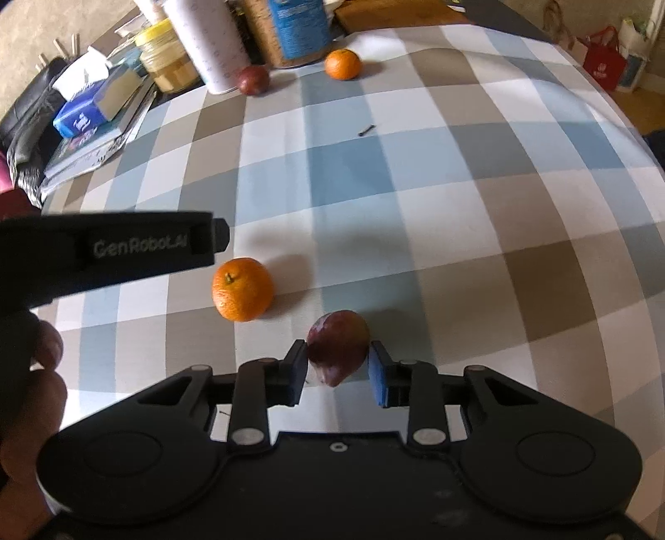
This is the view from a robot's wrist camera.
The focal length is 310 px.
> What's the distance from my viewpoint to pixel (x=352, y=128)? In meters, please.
Depth: 0.256 m.
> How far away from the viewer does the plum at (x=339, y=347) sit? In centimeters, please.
Approximately 13.1 cm.
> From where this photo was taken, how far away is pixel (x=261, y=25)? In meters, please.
Roughly 0.256 m.
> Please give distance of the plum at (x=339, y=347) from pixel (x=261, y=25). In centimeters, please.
approx 34.4 cm
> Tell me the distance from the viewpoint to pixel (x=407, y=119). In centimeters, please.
25.2 cm.
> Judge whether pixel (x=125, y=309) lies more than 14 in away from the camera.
No.
